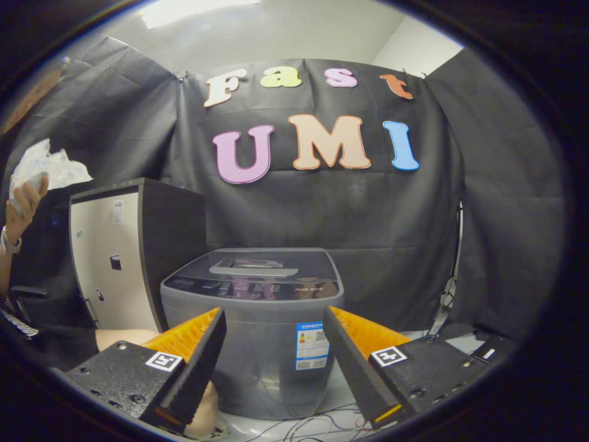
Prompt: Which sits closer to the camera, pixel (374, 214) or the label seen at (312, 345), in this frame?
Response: label seen at (312, 345)

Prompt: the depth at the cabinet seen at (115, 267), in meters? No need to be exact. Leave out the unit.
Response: 0.31

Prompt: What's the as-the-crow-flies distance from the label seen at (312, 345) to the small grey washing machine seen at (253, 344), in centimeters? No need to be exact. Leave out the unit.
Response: 11

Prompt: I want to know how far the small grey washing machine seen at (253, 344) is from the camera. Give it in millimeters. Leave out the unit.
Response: 288

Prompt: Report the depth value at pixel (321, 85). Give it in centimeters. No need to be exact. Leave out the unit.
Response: 84

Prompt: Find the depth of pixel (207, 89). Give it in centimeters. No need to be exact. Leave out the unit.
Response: 89

